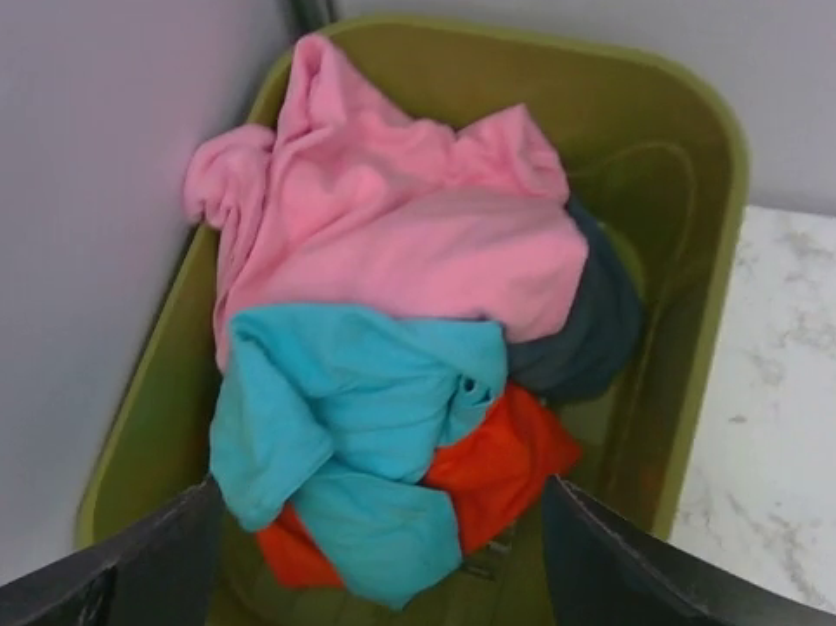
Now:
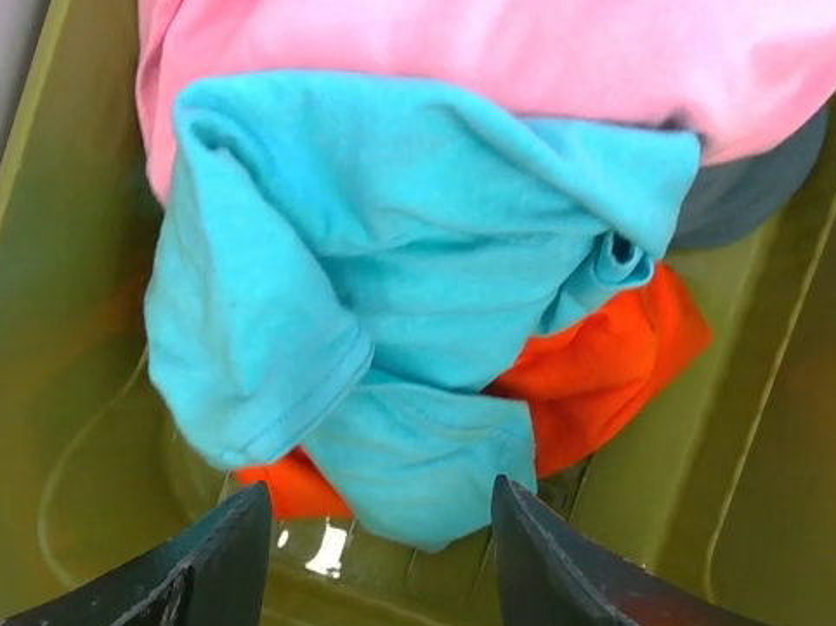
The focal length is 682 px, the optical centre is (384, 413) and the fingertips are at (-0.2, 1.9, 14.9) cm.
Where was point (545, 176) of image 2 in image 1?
[413, 346]
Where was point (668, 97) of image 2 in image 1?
[472, 305]
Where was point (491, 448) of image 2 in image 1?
[427, 523]
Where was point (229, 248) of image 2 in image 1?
[252, 389]
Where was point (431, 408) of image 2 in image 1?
[378, 491]
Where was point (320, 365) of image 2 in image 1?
[301, 451]
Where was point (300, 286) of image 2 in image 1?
[290, 408]
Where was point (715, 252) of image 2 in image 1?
[591, 402]
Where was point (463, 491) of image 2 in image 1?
[413, 557]
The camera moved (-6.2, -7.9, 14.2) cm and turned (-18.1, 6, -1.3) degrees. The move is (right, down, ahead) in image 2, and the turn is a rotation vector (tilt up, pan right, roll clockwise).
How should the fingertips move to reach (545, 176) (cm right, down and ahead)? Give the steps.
Same point in image 1: (413, 346)
Lens distortion: small
With the camera's turn undone = (413, 346) rotated by (18.1, -6, 1.3) degrees = (345, 113)
Parallax in x = 345 - 545 = -200 px
Pixels from centre = 345 - 384 = -39 px
Depth = (focal length × move right - pixels from centre × move ahead) / parallax = (682 × (-6.2) - (-39) × 14.2) / (-200) = (-4228.4 - (-553.8)) / (-200) = -3674.6 / (-200) = 18.4 cm
Right of the camera = (x - centre x) × depth / focal length = (545 - 384) × 18.4 / 682 = 4.3 cm
Down from the camera = (y - centre y) × depth / focal length = (176 - 413) × 18.4 / 682 = -6.4 cm
From the fingertips = (right, down, depth) - fingertips = (4.3, -6.4, 18.4) - (-0.2, 1.9, 14.9) = (4.5, -8.3, 3.5) cm
Would closing now pinch that exact spot? no
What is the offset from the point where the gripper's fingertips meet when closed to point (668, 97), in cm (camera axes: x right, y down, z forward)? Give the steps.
Same point in image 1: (472, 305)
Lens distortion: small
With the camera's turn undone = (472, 305) rotated by (18.1, -6, 1.3) degrees = (410, 67)
Parallax in x = 410 - 668 = -258 px
Pixels from centre = 410 - 384 = 26 px
Depth = (focal length × move right - pixels from centre × move ahead) / parallax = (682 × (-6.2) - 26 × 14.2) / (-258) = (-4228.4 - 369.2) / (-258) = -4597.6 / (-258) = 17.8 cm
Right of the camera = (x - centre x) × depth / focal length = (668 - 384) × 17.8 / 682 = 7.4 cm
Down from the camera = (y - centre y) × depth / focal length = (97 - 413) × 17.8 / 682 = -8.2 cm
From the fingertips = (right, down, depth) - fingertips = (7.4, -8.2, 17.8) - (-0.2, 1.9, 14.9) = (7.6, -10.1, 2.9) cm
Would closing now pinch that exact spot? no
